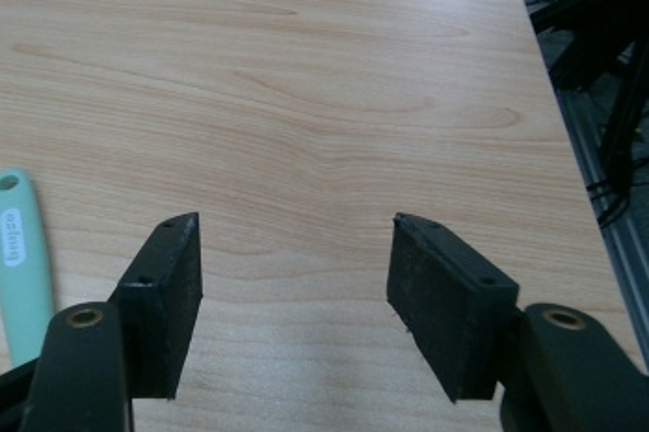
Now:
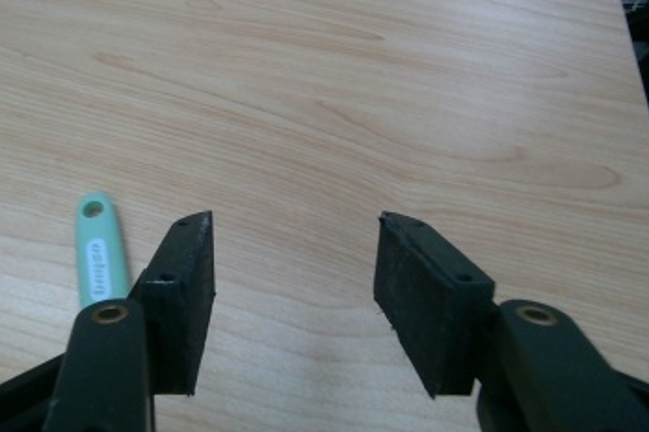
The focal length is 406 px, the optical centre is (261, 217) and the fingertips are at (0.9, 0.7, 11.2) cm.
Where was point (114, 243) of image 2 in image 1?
[30, 213]
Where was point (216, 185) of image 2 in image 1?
[135, 153]
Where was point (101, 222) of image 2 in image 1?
[15, 194]
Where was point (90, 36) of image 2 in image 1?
[7, 29]
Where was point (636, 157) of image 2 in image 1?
[534, 98]
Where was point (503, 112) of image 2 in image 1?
[411, 69]
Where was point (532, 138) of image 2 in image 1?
[439, 89]
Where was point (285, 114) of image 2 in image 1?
[203, 85]
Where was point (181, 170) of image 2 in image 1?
[100, 143]
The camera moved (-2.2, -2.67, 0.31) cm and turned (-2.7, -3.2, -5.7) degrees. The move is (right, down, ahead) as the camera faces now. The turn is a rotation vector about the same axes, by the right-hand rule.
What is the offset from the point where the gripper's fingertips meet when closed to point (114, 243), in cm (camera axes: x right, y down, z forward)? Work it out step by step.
In image 1: (30, 213)
Lens distortion: small
With the camera's turn undone = (30, 213) rotated by (2.7, 3.2, 5.7) degrees = (61, 173)
Parallax in y = 173 − 243 = -70 px
Pixels from centre = 173 − 217 = -44 px
Depth = (focal length × move down − pixels from centre × move ahead) ÷ parallax = (406 × (-2.67) − (-44) × 0.31) ÷ (-70) = (-1084.02 − (-13.64)) ÷ (-70) = -1070.38 ÷ (-70) = 15.3 cm
Right of the camera = (x − centre x) × depth ÷ focal length = (114 − 261) × 15.3 ÷ 406 = -5.5 cm
Down from the camera = (y − centre y) × depth ÷ focal length = (243 − 217) × 15.3 ÷ 406 = 1.0 cm
From the fingertips = (right, down, depth) − fingertips = (-5.5, 1.0, 15.3) − (0.9, 0.7, 11.2) = (-6.4, 0.3, 4.1) cm
If I closed now, would that point be between the fingertips? no
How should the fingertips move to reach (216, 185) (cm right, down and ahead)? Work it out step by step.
In image 1: (135, 153)
Lens distortion: small
With the camera's turn undone = (135, 153) rotated by (2.7, 3.2, 5.7) degrees = (166, 123)
Parallax in y = 123 − 185 = -62 px
Pixels from centre = 123 − 217 = -94 px
Depth = (focal length × move down − pixels from centre × move ahead) ÷ parallax = (406 × (-2.67) − (-94) × 0.31) ÷ (-62) = (-1084.02 − (-29.14)) ÷ (-62) = -1054.88 ÷ (-62) = 17.0 cm
Right of the camera = (x − centre x) × depth ÷ focal length = (216 − 261) × 17.0 ÷ 406 = -1.9 cm
Down from the camera = (y − centre y) × depth ÷ focal length = (185 − 217) × 17.0 ÷ 406 = -1.3 cm
From the fingertips = (right, down, depth) − fingertips = (-1.9, -1.3, 17.0) − (0.9, 0.7, 11.2) = (-2.8, -2.0, 5.8) cm
If I closed now, would that point be between the fingertips? no
